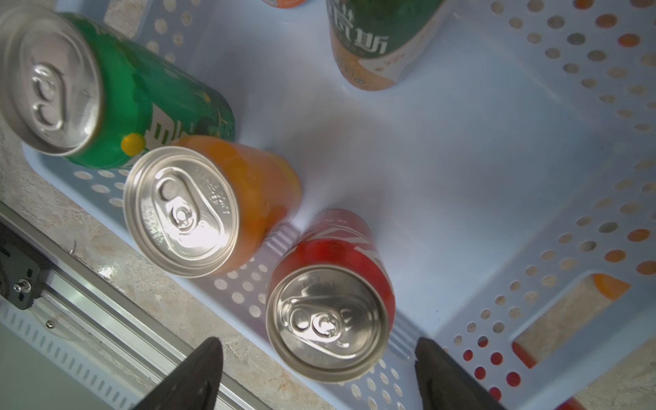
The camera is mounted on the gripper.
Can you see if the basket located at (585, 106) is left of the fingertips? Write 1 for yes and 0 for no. 0
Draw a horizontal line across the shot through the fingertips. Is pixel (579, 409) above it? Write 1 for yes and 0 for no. 0
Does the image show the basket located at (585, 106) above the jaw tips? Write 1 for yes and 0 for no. 1
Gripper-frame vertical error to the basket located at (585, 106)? 8.0 cm up
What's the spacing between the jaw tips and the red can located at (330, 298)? 1.8 cm
